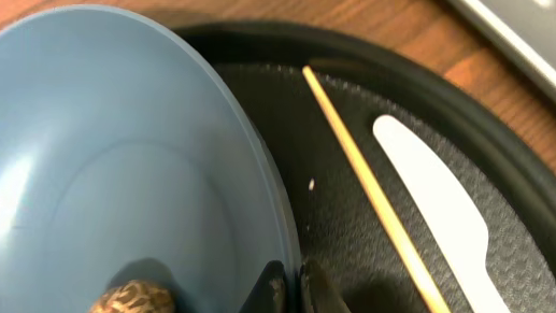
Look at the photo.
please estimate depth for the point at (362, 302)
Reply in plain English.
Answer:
Roughly 15.9cm.
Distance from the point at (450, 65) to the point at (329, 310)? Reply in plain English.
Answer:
roughly 15.7cm
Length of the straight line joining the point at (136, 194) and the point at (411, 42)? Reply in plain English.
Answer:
It comes to 15.6cm.
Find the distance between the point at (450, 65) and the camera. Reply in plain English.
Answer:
Approximately 17.7cm.
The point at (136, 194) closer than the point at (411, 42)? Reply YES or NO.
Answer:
YES.
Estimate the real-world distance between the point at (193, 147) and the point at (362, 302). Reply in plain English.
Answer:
My estimate is 10.3cm.
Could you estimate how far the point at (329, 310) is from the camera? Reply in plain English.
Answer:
It's roughly 6.5cm from the lens.
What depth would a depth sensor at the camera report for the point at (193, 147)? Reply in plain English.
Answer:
Somewhere near 14.7cm.
